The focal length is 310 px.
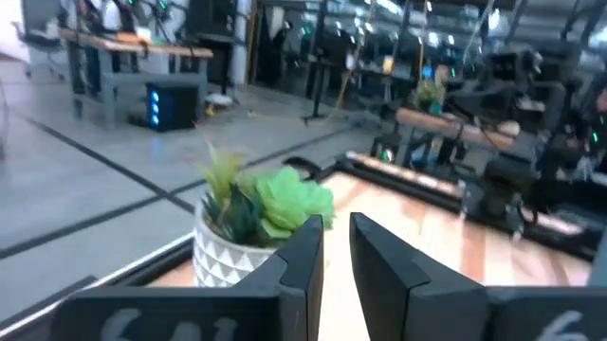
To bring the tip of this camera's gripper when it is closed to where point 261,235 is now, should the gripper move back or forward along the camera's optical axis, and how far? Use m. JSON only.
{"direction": "forward", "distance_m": 0.157}

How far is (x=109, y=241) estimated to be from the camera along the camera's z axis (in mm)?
1686

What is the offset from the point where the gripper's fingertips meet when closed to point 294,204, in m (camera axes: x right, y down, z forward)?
(-0.021, 0.009, 0.170)

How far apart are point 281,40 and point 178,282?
201.96 inches

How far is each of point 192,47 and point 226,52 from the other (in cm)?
127.5

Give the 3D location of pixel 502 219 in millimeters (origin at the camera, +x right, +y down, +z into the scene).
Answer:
(418, 98, 650)

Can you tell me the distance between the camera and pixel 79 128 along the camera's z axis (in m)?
3.116

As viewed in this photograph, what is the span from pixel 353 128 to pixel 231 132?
76.41 inches

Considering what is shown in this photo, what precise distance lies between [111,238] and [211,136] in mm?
1963

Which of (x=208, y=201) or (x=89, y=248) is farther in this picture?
(x=89, y=248)

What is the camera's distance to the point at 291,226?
26.6 centimetres

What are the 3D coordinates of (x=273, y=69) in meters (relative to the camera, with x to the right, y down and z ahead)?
(-0.557, -1.753, 5.180)

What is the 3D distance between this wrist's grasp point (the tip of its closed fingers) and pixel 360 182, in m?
0.672

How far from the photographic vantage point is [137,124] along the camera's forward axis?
3501 mm

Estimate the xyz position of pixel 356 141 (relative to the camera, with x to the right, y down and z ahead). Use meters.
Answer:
(0.665, -0.426, 4.131)

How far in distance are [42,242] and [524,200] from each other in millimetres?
2101

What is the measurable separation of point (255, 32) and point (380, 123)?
8.384ft

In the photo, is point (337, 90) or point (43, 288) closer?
point (43, 288)

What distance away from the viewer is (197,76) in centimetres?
365.1

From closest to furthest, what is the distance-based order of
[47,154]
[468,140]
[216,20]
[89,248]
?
[89,248] → [468,140] → [47,154] → [216,20]

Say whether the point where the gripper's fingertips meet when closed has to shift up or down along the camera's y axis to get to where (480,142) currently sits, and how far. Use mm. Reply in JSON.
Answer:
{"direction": "up", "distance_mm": 199}

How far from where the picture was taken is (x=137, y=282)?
35.6cm

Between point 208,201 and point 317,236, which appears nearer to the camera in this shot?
point 317,236

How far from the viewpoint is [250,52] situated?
511.1 cm

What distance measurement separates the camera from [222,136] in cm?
356.2

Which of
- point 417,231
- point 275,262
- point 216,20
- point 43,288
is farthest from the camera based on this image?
point 216,20

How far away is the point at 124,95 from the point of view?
3.707m
